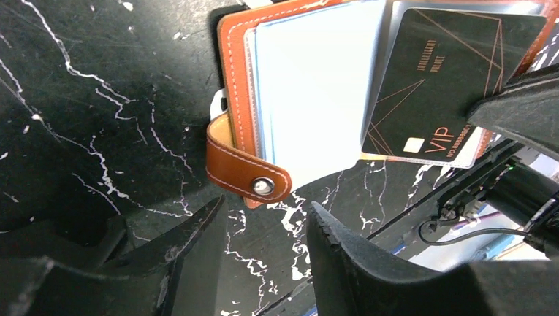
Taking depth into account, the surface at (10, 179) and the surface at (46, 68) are 4.4 cm apart.
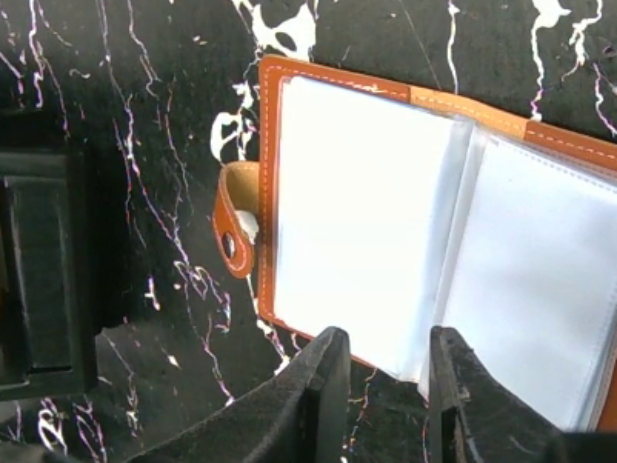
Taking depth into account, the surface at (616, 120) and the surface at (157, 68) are 18.1 cm apart.
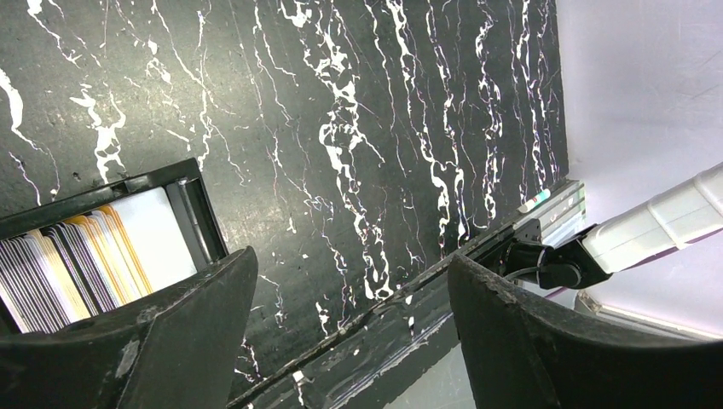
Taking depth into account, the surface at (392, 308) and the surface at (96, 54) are 37.8 cm apart.
